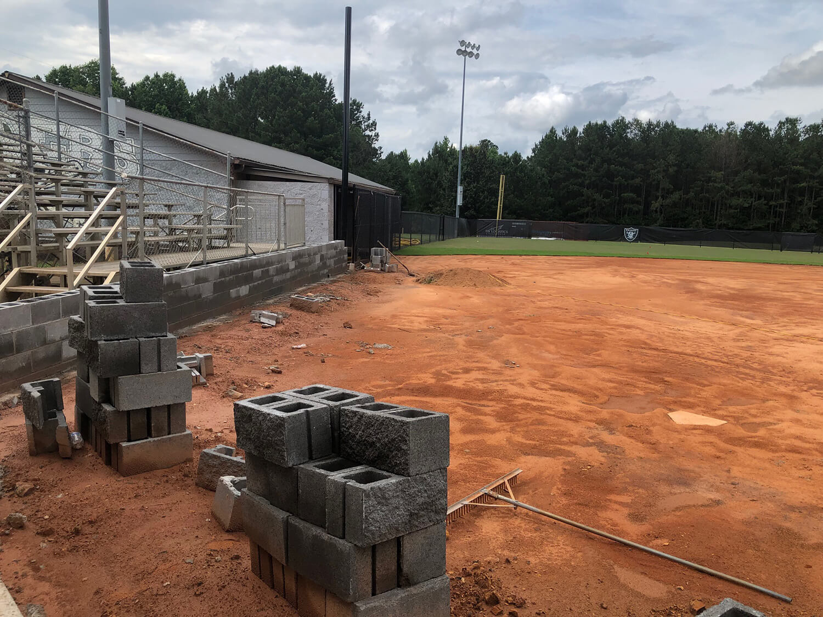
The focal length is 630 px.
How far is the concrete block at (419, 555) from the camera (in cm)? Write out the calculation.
Endpoints: (445, 523), (399, 586)
True size ≈ 42.3 cm
Size in pixels = √((445 - 399)² + (586 - 523)²) = 78 px
Depth = focal length · true size / size in pixels = 630 · 42.3 / 78 = 341.7 cm
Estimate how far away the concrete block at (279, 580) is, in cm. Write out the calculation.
Endpoints: (272, 558), (284, 597)
True size ≈ 24.4 cm
Size in pixels = √((284 - 272)² + (597 - 558)²) = 41 px
Depth = focal length · true size / size in pixels = 630 · 24.4 / 41 = 374.9 cm
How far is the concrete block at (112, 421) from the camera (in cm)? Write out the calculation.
Endpoints: (110, 404), (110, 443)
True size ≈ 33.7 cm
Size in pixels = 443 - 404 = 39 px
Depth = focal length · true size / size in pixels = 630 · 33.7 / 39 = 544.4 cm
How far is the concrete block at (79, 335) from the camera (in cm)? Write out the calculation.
Endpoints: (77, 315), (78, 353)
True size ≈ 34.8 cm
Size in pixels = √((78 - 77)² + (353 - 315)²) = 38 px
Depth = focal length · true size / size in pixels = 630 · 34.8 / 38 = 576.9 cm
